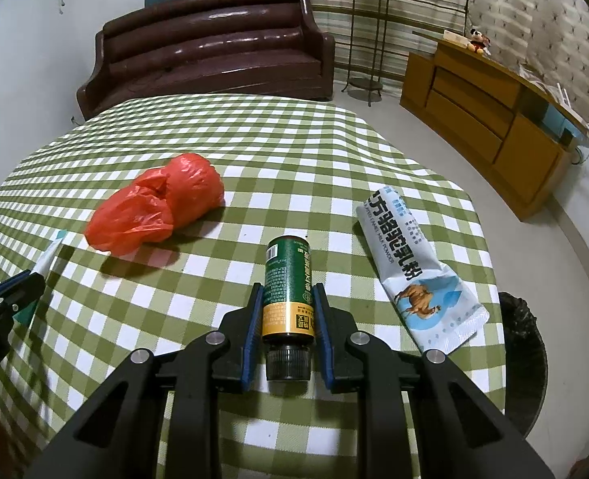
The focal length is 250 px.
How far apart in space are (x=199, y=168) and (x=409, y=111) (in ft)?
6.448

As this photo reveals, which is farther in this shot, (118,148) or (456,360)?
(118,148)

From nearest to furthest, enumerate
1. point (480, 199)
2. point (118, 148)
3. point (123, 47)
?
point (118, 148) < point (480, 199) < point (123, 47)

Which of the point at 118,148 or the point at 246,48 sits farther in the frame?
the point at 246,48

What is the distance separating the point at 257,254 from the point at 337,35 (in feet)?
6.920

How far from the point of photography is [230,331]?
85 millimetres

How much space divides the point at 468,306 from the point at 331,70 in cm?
180.3

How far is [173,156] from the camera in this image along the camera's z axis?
0.697 feet

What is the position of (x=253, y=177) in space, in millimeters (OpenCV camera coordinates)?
(-31, -47, 184)

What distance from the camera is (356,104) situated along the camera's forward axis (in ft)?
5.277

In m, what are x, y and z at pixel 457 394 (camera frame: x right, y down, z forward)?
(0.049, 0.047, 0.052)

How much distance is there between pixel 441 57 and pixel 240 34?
4.834ft

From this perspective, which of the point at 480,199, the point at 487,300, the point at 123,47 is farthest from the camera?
the point at 123,47

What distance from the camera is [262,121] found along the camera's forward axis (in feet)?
0.942

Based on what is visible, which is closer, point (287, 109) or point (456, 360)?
point (456, 360)

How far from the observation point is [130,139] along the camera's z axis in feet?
0.905

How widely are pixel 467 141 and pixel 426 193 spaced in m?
1.471

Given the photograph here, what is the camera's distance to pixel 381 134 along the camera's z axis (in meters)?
1.340

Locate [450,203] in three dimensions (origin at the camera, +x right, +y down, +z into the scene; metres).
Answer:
(0.126, -0.028, 0.172)

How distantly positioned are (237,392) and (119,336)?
0.097 m

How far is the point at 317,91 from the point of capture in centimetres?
155.0

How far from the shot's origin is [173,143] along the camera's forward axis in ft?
0.852

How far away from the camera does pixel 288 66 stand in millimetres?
1360
